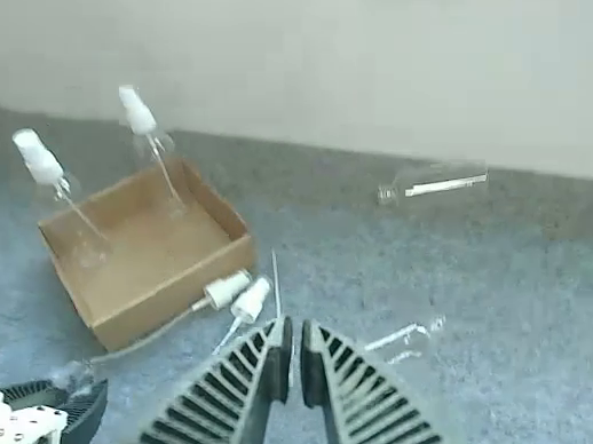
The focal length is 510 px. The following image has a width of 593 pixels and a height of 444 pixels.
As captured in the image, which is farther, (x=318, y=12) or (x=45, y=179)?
(x=318, y=12)

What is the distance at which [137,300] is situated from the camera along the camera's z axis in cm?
43.0

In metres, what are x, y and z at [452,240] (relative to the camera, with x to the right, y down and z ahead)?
(0.150, 0.018, 0.486)

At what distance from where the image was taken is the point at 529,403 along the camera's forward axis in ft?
1.216

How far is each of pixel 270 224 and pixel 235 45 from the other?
0.193 m

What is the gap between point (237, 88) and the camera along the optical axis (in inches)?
23.33

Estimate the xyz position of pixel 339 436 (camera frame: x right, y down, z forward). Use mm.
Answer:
(7, 37, 87)

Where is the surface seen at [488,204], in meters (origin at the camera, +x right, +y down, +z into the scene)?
(0.195, -0.018, 0.513)

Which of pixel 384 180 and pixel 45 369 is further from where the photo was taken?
pixel 384 180

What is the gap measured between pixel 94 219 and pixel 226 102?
0.199 metres

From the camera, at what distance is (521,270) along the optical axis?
0.453m

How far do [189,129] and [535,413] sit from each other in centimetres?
49.4

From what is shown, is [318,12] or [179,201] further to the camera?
[179,201]

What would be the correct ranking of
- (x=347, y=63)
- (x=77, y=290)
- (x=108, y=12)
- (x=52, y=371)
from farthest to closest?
(x=108, y=12), (x=347, y=63), (x=77, y=290), (x=52, y=371)

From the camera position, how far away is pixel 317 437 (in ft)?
1.226

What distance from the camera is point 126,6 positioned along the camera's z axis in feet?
1.840

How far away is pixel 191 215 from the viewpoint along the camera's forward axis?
54.7cm

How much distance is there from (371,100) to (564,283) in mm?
265

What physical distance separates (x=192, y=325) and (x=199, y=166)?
0.216m

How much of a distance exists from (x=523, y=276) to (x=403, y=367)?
144 millimetres

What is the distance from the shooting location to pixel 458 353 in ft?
1.331

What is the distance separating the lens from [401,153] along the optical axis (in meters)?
0.580

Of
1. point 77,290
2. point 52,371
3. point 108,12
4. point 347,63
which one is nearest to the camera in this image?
point 52,371
